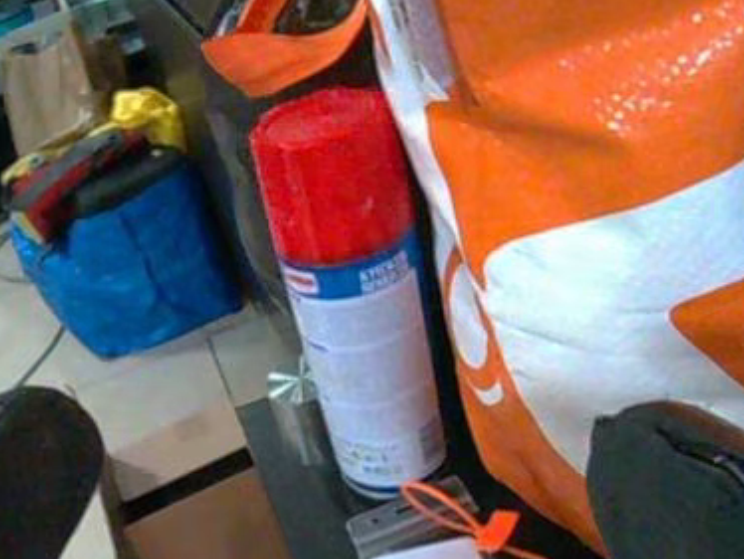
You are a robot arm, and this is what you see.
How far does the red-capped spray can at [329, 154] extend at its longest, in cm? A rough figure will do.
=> Probably 19 centimetres.
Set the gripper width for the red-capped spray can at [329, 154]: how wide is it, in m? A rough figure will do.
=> Probably around 0.06 metres.
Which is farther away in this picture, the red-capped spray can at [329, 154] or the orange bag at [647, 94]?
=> The red-capped spray can is further.
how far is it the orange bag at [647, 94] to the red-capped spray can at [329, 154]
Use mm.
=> It's about 119 millimetres.
